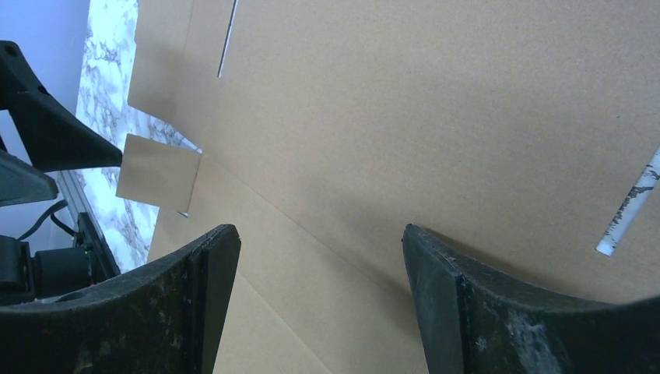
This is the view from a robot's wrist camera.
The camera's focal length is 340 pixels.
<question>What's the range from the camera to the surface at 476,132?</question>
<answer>13.4 centimetres</answer>
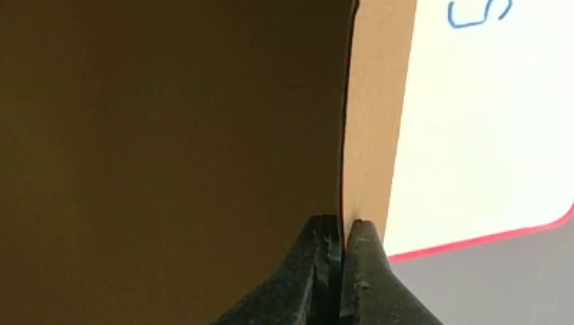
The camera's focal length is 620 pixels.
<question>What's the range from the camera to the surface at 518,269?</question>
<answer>54.8 centimetres</answer>
